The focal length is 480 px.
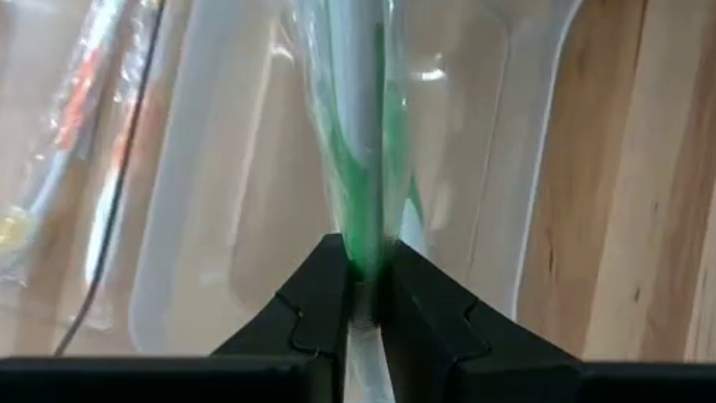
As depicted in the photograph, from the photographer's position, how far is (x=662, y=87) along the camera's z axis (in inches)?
9.68

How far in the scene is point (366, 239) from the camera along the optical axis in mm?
89

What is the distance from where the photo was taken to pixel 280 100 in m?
0.248

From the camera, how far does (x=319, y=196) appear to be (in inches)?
9.73

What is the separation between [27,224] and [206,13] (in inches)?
5.98

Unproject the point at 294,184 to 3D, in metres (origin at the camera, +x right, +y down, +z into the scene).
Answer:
(-0.033, -0.009, 0.248)

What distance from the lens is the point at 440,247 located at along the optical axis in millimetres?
247

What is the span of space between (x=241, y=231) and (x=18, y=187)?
0.423 ft

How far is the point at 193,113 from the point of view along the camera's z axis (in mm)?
248

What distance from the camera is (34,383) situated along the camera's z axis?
3.3 centimetres

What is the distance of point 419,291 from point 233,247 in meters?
0.186

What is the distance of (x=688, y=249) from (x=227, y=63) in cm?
25.1

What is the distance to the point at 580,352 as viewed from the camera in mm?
245

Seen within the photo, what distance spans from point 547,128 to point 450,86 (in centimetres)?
5.3

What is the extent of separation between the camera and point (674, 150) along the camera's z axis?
0.246m

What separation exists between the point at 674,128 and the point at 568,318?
4.23 inches

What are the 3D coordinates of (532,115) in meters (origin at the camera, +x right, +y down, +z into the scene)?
(0.088, -0.044, 0.247)

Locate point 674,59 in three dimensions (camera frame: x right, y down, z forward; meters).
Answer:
(0.157, -0.071, 0.246)
